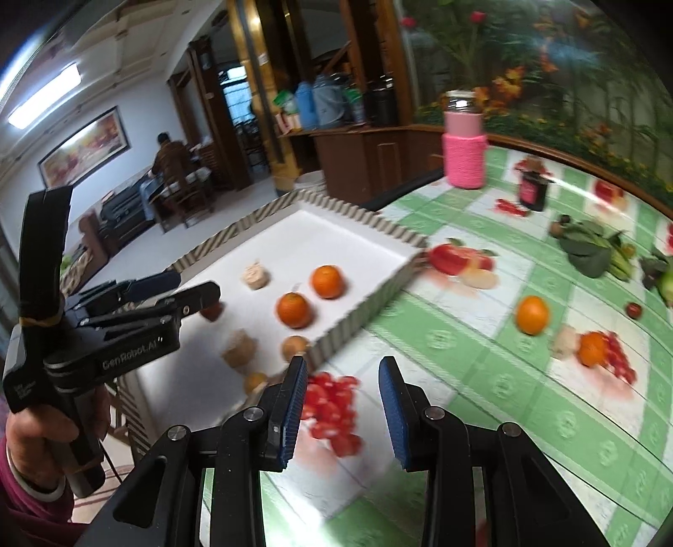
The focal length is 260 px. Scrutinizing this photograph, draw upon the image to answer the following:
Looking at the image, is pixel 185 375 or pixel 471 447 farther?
pixel 185 375

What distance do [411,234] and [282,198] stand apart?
200 millimetres

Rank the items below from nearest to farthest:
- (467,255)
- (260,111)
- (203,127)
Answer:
(467,255)
(260,111)
(203,127)

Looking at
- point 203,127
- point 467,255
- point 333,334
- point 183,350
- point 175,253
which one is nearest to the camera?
point 333,334

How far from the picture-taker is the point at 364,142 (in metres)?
1.244

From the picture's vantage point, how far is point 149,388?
0.205 metres

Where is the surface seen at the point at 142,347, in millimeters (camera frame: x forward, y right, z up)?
(102, -98, -24)

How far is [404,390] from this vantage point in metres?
0.091

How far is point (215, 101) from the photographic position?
2430mm

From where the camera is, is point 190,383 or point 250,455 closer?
point 250,455

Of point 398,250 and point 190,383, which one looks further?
point 398,250

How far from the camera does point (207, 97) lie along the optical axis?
2.313 metres

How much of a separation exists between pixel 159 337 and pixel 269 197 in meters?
2.946

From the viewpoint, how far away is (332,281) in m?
0.243

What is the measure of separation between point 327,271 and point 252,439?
0.192m

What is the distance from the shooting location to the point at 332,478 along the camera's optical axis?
143mm

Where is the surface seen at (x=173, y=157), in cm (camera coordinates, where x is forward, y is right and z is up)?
(225.1, -194.2, 167.0)

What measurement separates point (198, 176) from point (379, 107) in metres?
2.459

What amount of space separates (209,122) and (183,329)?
3767 millimetres

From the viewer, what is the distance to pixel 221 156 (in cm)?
297.2

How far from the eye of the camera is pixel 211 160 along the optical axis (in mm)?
3138

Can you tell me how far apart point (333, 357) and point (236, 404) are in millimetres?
91

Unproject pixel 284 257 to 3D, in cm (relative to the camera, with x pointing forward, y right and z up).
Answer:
(31.2, -6.7, 5.1)
